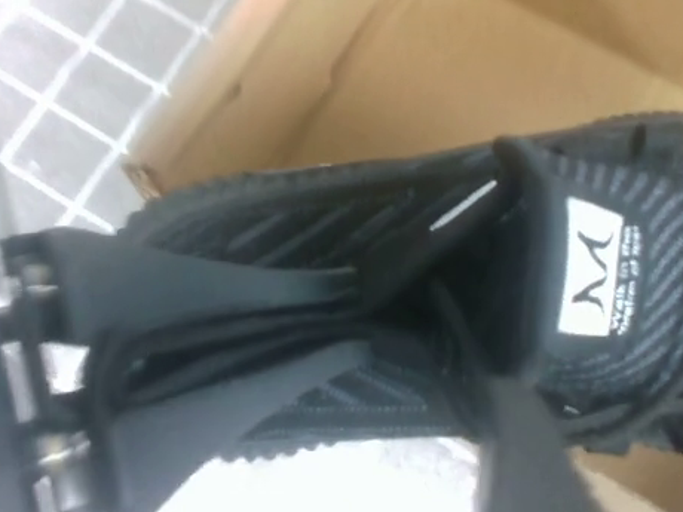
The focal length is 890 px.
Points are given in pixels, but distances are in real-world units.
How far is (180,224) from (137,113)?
0.315m

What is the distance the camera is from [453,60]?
45.5cm

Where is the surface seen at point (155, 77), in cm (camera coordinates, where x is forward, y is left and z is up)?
(48.1, 10.0, 9.6)

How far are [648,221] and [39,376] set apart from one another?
121 millimetres

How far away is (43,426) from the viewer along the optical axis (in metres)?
0.148

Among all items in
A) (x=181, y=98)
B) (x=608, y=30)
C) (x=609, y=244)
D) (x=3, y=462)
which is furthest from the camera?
(x=608, y=30)

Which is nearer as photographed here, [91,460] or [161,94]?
[91,460]

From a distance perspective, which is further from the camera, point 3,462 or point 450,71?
point 450,71

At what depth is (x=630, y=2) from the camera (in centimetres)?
40.7

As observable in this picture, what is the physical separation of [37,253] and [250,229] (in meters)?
0.046

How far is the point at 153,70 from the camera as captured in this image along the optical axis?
0.482 meters

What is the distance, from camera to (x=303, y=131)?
450 mm

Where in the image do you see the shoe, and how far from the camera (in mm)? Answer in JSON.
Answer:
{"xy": [622, 291], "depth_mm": 181}

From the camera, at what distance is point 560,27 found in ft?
1.486

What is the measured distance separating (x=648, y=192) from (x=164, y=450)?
11.0 cm

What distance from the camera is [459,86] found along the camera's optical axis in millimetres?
451

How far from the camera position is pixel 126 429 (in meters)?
0.152

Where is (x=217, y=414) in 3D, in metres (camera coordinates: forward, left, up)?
(0.161, 0.023, -0.029)
